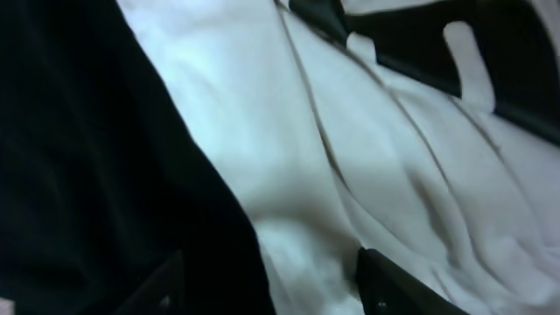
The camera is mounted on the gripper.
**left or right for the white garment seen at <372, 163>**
Pretty sure it's right.

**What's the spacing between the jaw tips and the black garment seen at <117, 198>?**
7cm away.

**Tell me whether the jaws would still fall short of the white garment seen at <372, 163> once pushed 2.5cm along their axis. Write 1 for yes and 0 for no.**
0

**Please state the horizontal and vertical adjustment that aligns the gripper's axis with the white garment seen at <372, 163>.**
Shift 3cm to the right and 3cm up.

